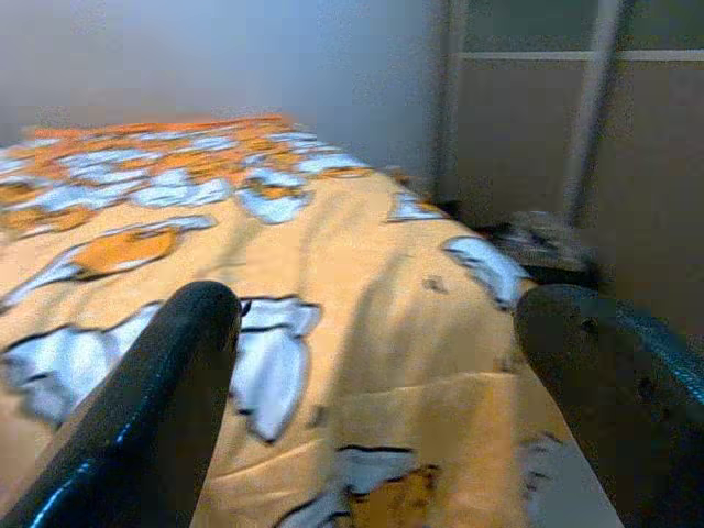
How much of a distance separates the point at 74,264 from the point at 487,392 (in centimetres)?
51.8

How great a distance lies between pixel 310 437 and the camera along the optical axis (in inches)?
16.32

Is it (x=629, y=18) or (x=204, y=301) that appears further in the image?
(x=629, y=18)

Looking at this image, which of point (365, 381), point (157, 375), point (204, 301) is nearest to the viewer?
point (157, 375)

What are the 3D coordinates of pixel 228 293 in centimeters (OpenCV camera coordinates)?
(-2.6, 0.6, 9.5)

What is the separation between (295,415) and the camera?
1.377 feet

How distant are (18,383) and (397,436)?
37.3 centimetres

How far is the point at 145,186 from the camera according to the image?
86.6cm

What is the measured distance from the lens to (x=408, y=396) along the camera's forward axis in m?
0.50

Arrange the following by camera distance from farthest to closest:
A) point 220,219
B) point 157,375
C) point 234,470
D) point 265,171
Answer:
1. point 265,171
2. point 220,219
3. point 234,470
4. point 157,375

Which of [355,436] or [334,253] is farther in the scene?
[334,253]

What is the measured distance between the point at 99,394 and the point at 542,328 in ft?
0.27

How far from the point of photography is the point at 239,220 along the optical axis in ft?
2.03

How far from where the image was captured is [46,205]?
76.3 cm

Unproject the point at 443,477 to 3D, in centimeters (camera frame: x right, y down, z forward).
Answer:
(11.9, 27.0, 56.5)

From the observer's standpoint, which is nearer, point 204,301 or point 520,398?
point 204,301

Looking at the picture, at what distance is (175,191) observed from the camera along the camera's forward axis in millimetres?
814

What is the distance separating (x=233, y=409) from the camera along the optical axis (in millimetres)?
420

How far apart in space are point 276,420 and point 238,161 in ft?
2.37

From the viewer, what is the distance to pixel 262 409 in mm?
422

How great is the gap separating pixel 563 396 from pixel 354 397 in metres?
0.40

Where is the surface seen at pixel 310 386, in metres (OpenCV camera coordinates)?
(-0.037, 0.119, 0.432)

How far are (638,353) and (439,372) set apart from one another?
46.8 cm
